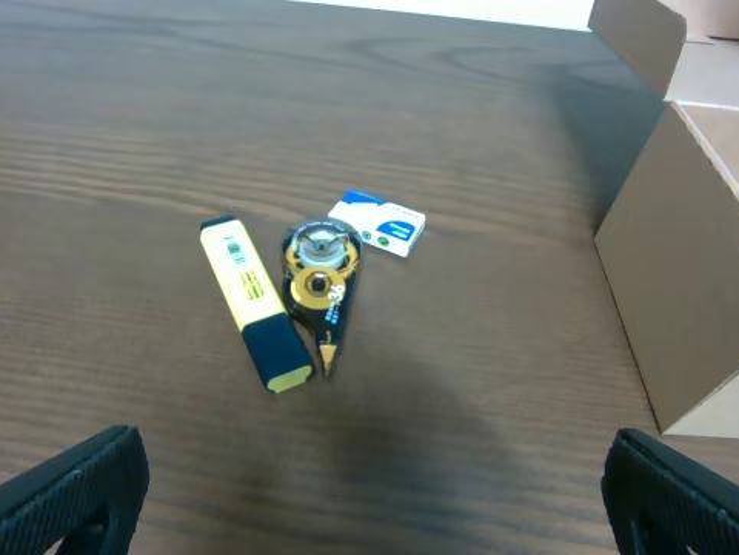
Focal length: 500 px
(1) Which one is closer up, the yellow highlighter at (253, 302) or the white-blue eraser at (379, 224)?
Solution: That's the yellow highlighter.
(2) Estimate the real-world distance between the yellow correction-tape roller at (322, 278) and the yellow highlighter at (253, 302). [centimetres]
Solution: 3.9 cm
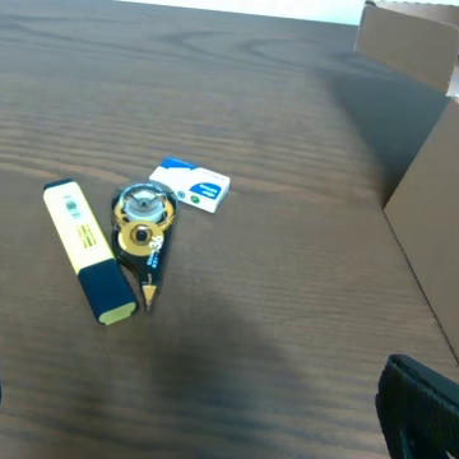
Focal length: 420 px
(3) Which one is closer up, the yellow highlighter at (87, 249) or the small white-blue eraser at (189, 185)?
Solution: That's the yellow highlighter.
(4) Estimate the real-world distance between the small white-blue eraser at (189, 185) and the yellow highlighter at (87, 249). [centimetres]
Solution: 9.0 cm
